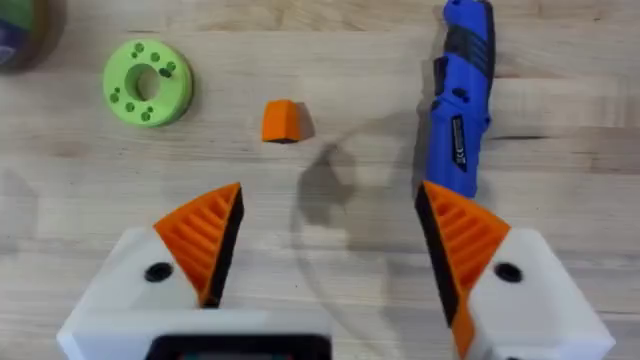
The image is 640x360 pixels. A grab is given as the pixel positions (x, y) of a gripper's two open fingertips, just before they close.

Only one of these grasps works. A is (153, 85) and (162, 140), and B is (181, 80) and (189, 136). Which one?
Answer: A

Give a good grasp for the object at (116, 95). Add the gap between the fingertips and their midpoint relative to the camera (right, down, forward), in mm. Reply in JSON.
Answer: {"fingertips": [[152, 84], [166, 35]], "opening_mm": 53, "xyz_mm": [-172, -119, 380]}

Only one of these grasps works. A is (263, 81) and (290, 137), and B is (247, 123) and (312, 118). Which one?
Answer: B

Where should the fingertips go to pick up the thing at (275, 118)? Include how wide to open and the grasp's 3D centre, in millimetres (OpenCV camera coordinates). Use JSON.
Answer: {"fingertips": [[255, 124], [304, 117]], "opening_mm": 44, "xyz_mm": [-40, -47, 324]}

